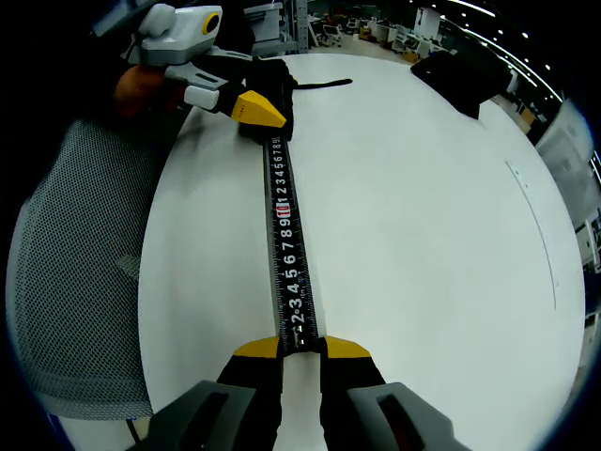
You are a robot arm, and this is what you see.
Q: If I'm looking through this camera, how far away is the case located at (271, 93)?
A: around 0.168m
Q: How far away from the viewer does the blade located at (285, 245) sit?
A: around 0.132m
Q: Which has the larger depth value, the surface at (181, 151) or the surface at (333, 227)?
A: the surface at (181, 151)
